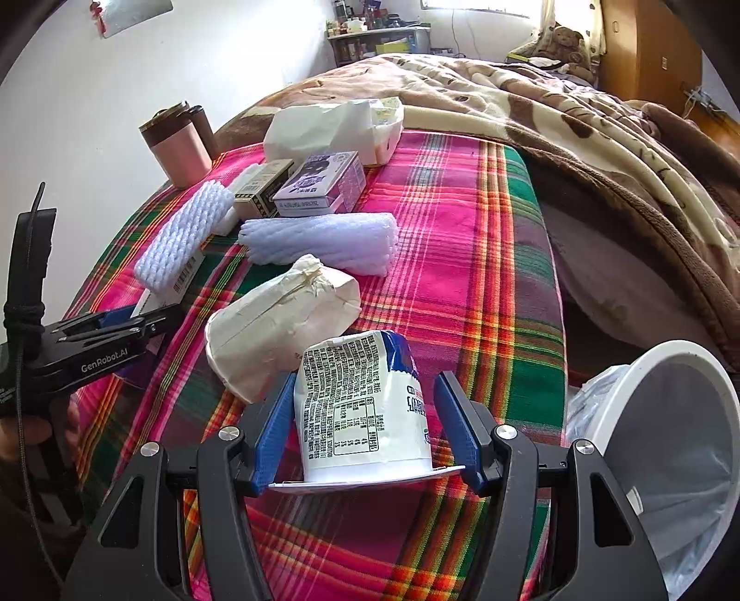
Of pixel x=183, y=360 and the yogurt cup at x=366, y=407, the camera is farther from pixel x=183, y=360.
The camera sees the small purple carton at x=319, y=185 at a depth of 19.5 cm.
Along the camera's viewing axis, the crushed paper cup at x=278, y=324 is 13.5 cm out.
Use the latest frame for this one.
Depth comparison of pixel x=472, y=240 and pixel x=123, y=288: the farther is pixel x=123, y=288.
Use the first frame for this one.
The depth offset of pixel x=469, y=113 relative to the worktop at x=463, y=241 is 27.2 cm.
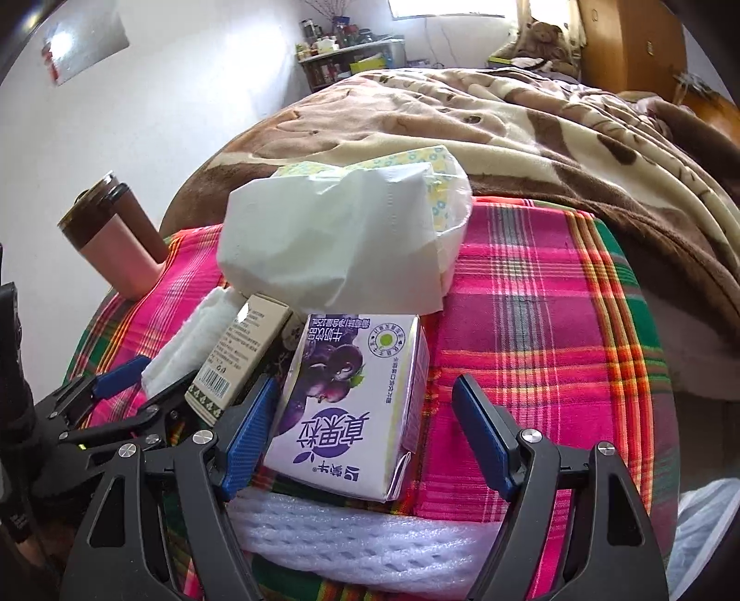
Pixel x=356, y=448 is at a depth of 8.6 cm.
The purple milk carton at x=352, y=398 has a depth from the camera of 9.7 cm.
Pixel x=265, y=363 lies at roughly 13.1 cm from the camera.
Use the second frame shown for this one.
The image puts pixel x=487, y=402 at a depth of 9.1 cm.
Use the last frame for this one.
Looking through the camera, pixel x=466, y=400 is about 9.9 cm away.
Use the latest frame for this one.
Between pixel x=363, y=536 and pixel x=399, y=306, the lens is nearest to pixel x=363, y=536.
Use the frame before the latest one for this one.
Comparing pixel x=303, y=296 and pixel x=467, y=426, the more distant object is pixel x=303, y=296.
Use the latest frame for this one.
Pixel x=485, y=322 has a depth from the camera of 14.1 cm.
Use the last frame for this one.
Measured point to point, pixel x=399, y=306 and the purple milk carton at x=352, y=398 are 5.2 cm apart.
